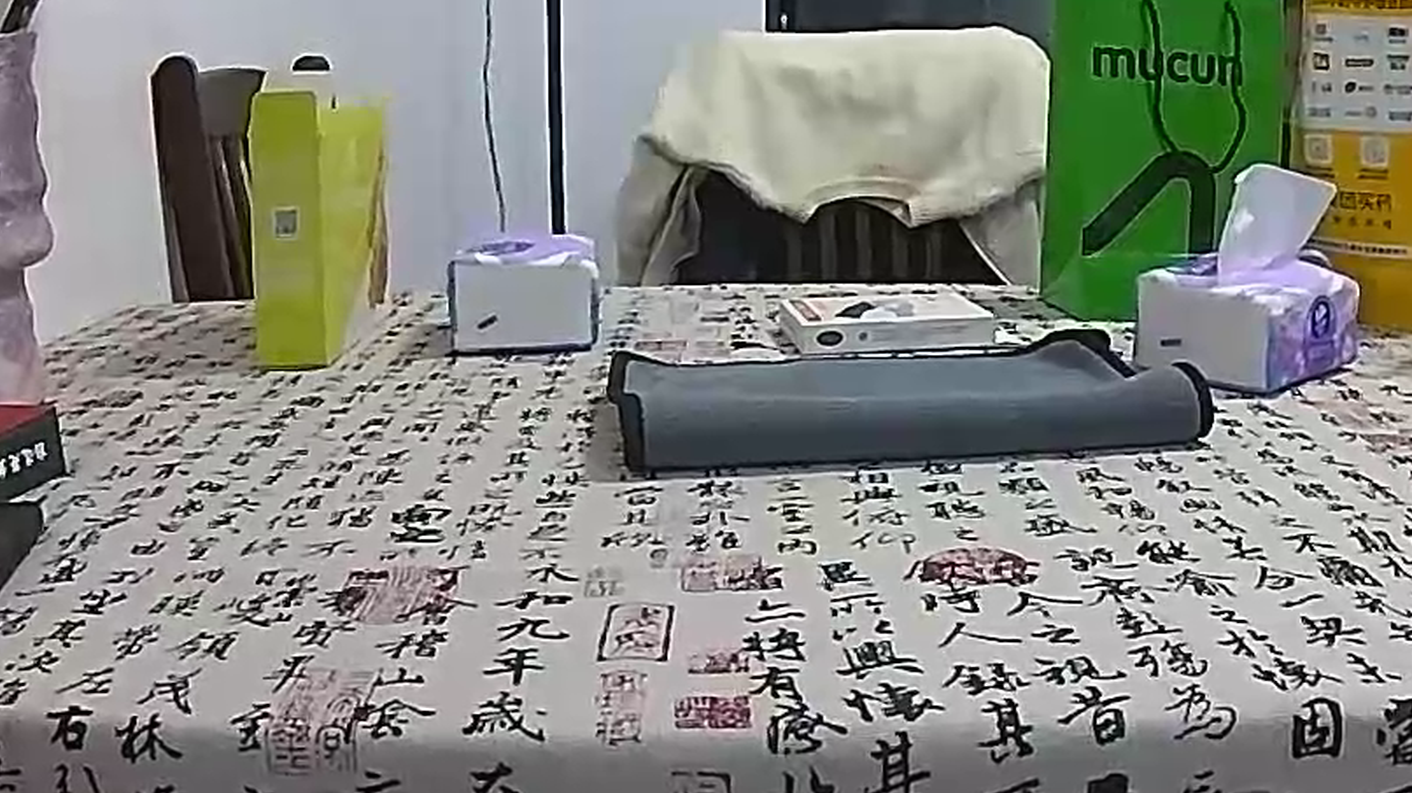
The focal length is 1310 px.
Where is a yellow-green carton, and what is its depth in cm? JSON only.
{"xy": [317, 223], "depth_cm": 79.4}
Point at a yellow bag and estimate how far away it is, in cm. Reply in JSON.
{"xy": [1400, 123], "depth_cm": 92.0}
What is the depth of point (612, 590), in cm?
46.5
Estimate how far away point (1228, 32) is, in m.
0.921
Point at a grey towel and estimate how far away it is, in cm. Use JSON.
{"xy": [910, 407], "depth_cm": 61.3}
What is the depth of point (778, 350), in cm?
86.7
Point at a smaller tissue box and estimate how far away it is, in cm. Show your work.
Pixel: (524, 298)
Edges: (448, 296), (601, 291)
Apparent size = sqrt((601 - 448)^2 + (296 - 291)^2) = 153 px
True size: about 10.1 cm
Depth = focal length * true size / apparent size = 1310 * 10.1 / 153 = 86.5 cm
